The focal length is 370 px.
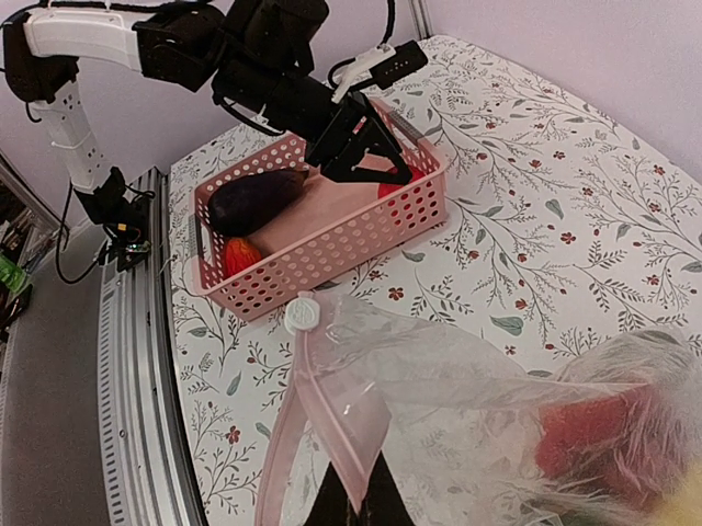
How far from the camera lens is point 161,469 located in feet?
1.101

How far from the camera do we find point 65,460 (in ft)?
1.216

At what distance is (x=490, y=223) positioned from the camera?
40.4cm

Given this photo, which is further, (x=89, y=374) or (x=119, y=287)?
(x=119, y=287)

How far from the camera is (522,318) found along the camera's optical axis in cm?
32.9

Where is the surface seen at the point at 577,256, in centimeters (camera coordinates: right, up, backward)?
(23.6, 0.4, -34.4)

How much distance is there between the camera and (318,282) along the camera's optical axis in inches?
16.38

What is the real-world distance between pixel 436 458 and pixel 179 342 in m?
0.340

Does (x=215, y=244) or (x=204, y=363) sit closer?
(x=204, y=363)

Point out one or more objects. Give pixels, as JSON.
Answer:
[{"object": "pinkish zipper", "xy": [330, 429]}]

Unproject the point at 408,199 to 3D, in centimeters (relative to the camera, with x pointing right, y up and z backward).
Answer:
(5.7, 6.2, -37.5)

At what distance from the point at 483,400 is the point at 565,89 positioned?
53.4 cm

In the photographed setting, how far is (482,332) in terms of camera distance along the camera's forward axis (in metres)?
0.335

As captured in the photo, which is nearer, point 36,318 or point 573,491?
point 573,491

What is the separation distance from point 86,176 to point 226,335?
0.341 metres

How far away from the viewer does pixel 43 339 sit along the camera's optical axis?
1.788 ft

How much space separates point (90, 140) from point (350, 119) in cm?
41.6

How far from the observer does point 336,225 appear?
0.357 m
